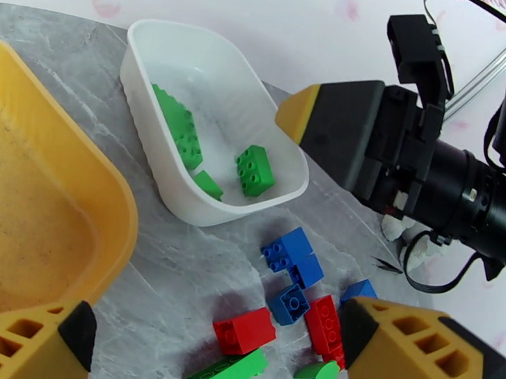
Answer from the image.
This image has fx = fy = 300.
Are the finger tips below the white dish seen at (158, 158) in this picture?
Yes.

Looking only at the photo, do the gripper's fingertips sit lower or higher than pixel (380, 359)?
Higher.

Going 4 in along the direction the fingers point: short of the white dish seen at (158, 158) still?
Yes.

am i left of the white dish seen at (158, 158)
No.

